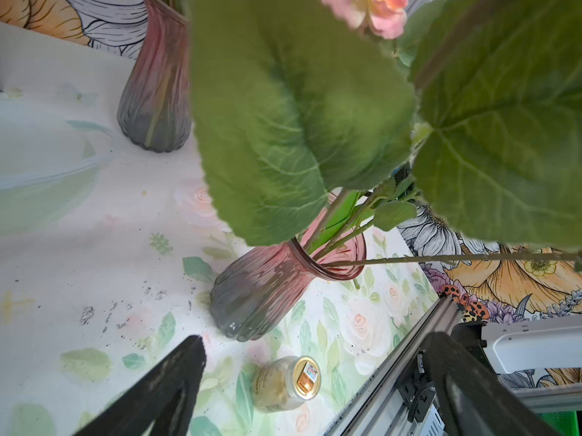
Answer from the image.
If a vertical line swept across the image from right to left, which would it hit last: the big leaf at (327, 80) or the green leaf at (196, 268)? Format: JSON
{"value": "the green leaf"}
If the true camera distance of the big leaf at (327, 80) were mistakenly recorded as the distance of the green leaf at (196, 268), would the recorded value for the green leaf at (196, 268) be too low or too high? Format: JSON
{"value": "too low"}
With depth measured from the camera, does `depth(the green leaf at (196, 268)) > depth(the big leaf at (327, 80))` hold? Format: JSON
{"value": "yes"}
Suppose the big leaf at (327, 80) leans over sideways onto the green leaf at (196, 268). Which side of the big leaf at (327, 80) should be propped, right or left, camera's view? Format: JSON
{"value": "left"}
